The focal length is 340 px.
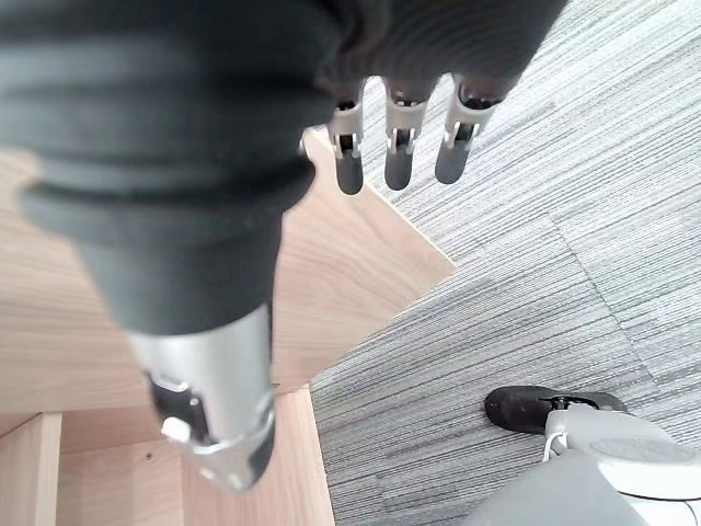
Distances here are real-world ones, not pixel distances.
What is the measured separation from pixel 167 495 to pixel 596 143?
928 millimetres

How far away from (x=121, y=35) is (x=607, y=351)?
64.4 cm

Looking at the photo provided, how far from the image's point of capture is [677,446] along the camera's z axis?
9.38 inches

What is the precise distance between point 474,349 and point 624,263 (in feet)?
0.83

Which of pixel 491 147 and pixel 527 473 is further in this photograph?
pixel 491 147

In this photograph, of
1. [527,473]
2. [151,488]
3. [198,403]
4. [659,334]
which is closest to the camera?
[198,403]

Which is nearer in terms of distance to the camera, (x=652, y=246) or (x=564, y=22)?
(x=652, y=246)

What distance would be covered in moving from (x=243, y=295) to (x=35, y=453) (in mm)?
358

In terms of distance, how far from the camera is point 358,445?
67.8 centimetres

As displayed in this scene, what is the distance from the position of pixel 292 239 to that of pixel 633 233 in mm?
530

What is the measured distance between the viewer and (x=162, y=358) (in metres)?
0.07

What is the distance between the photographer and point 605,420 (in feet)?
1.02

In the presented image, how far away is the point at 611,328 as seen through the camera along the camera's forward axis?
1.673 ft

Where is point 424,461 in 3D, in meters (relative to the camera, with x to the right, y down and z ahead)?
(0.157, 0.316, 0.602)

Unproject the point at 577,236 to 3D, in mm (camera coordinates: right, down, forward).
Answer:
(393, -70, 560)

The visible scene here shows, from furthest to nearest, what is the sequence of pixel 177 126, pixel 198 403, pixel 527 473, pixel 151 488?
1. pixel 151 488
2. pixel 527 473
3. pixel 198 403
4. pixel 177 126

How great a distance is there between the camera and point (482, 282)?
0.62m

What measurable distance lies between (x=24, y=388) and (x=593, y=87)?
2.891ft

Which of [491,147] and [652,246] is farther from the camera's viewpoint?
[491,147]

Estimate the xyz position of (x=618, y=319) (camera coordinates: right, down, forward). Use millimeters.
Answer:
(417, 58, 508)

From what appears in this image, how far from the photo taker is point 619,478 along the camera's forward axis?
206 millimetres

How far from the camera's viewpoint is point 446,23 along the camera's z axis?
0.06 meters

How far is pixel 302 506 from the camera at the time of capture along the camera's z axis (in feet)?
1.95
